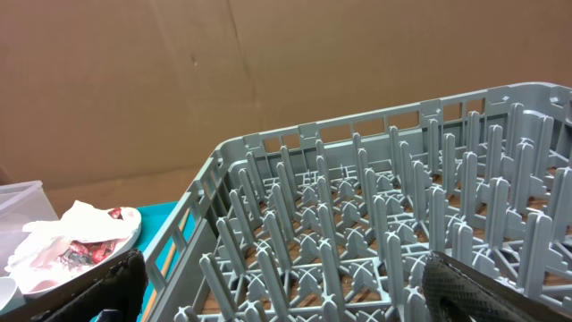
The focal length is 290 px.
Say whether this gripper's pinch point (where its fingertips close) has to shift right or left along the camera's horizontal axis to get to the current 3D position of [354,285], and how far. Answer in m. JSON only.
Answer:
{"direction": "right", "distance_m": 0.069}

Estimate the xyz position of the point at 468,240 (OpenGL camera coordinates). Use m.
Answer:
(0.156, -0.068, -0.242)

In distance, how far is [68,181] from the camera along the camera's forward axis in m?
0.78

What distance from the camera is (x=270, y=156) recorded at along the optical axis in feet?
1.64

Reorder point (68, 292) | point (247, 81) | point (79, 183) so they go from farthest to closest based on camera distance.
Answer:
point (79, 183) → point (247, 81) → point (68, 292)

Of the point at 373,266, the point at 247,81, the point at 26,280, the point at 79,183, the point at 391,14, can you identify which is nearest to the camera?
the point at 373,266

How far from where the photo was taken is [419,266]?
27.0 cm

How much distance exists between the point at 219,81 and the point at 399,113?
363 mm

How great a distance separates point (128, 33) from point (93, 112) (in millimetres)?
213

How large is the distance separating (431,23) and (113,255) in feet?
2.11

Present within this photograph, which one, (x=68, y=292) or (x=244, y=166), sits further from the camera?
(x=244, y=166)

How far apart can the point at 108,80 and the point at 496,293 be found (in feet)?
2.43

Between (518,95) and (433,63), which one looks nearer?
(518,95)

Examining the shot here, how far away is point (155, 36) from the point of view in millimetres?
579

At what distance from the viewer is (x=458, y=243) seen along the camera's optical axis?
24.6 centimetres

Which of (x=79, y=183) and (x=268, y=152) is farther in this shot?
(x=79, y=183)

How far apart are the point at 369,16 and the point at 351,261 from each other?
0.43 metres

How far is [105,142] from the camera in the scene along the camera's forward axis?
0.70 metres

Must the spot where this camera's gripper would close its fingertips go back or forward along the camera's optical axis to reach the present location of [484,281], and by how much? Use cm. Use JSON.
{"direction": "back", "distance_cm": 2.4}

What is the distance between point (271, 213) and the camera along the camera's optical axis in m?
0.29

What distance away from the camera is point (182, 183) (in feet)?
2.07

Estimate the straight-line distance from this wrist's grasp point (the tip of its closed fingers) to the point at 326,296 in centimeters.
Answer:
20.9

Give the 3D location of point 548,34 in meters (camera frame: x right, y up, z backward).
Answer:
(0.465, 0.219, -0.505)

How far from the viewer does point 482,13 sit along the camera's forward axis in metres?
0.50

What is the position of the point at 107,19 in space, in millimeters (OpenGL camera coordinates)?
(-352, 281, -575)

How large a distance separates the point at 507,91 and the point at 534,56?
19.6 cm

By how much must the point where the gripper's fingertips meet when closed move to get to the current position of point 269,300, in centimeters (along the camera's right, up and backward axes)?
(-1.4, -10.9, -20.1)
